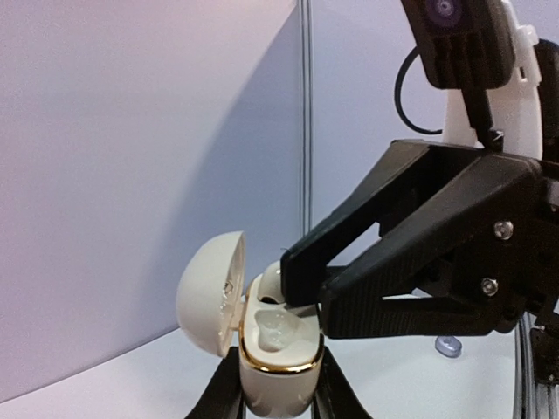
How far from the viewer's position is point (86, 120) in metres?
0.425

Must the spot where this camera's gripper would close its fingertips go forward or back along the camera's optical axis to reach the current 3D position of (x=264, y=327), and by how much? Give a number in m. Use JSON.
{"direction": "back", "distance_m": 0.019}

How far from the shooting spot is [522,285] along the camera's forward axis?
3.03 inches

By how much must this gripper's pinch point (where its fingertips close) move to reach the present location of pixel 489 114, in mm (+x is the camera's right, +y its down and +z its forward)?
(88, -90, 5)

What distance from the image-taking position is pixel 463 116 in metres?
0.113

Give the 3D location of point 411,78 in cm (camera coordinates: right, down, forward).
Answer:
(37.1, -35.1, 71.3)

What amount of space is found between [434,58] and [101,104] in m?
0.522

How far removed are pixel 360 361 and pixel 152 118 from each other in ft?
2.064

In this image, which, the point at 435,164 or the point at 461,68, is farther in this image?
the point at 435,164

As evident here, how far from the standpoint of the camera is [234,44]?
2.167 ft

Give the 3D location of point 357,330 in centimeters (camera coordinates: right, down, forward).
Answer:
(2.0, 3.1, 6.7)

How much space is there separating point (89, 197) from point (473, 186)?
540mm

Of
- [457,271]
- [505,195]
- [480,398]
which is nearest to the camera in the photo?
[505,195]

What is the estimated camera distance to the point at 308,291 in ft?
0.279

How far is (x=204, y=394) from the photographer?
64 mm

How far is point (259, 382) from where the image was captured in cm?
6.4

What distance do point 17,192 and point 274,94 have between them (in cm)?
68.0

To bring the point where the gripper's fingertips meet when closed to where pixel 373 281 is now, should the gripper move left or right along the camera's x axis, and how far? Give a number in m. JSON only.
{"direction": "right", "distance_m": 0.022}

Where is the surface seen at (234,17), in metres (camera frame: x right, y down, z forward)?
(-0.107, -0.473, 0.640)

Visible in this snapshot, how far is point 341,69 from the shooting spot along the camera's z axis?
0.834m

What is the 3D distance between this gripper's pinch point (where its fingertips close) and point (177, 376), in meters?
0.501

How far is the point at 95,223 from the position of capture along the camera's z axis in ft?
1.526

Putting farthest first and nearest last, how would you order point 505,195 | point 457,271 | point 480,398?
point 480,398
point 457,271
point 505,195

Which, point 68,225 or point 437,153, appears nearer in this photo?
point 437,153

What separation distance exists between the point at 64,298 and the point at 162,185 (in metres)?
0.295

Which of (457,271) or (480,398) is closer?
(457,271)

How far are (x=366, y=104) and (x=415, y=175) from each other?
31.13 inches
